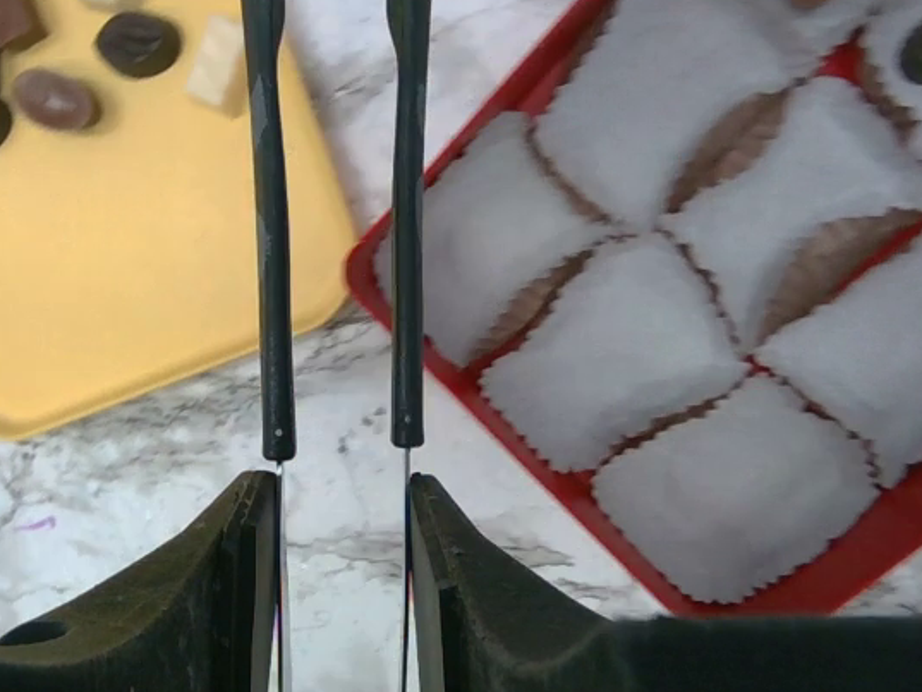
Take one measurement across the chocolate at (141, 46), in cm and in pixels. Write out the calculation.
True size ≈ 3.1 cm
Edge pixels: (103, 27), (172, 61)
Apparent size = sqrt((172 - 103)^2 + (61 - 27)^2) = 77 px
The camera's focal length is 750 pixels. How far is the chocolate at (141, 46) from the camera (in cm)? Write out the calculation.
Distance from the camera = focal length * true size / apparent size = 750 * 3.1 / 77 = 30.2 cm
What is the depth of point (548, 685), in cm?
4.3
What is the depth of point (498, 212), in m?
0.30
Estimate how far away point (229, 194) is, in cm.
32.3
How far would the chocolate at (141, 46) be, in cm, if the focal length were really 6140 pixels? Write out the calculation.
Distance from the camera = focal length * true size / apparent size = 6140 * 3.1 / 77 = 247.2 cm
